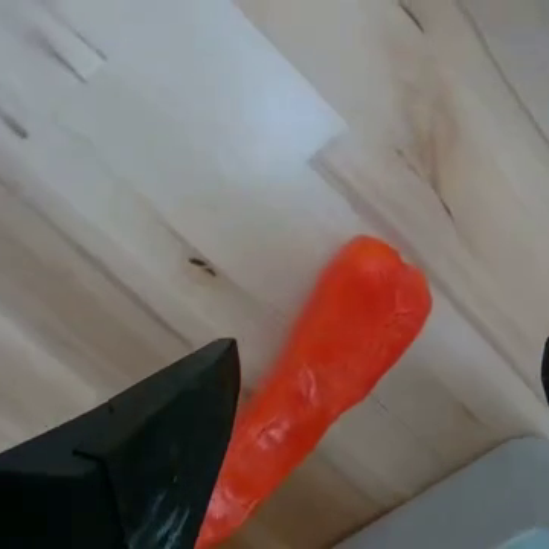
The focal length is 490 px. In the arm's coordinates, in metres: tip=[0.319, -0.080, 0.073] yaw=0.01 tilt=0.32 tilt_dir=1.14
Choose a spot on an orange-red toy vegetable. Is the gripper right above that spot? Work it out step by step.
Orange-red toy vegetable: at (368, 305)
Going straight down, the gripper lands at: (358, 327)
Offset right in the picture ≈ 0.003 m
Offset up in the picture ≈ 0.007 m
Picture right, in the arm's axes = (cos(yaw), sin(yaw)) = (cos(0.01), sin(0.01)) = (1.000, 0.010)
Picture up, in the arm's axes = (-sin(yaw), cos(yaw)) = (-0.010, 1.000)
Move = offset right × picture right + offset up × picture up = 0.003 × (1.000, 0.010) + 0.007 × (-0.010, 1.000) = (0.003, 0.007) m
Goal = tip + move = (0.319, -0.080) + (0.003, 0.007) = (0.322, -0.073) m
Distance to move = √(0.003² + 0.007²) = 0.008 m
Lined up (within 0.02 m)? 0.008 < 0.02, so yes
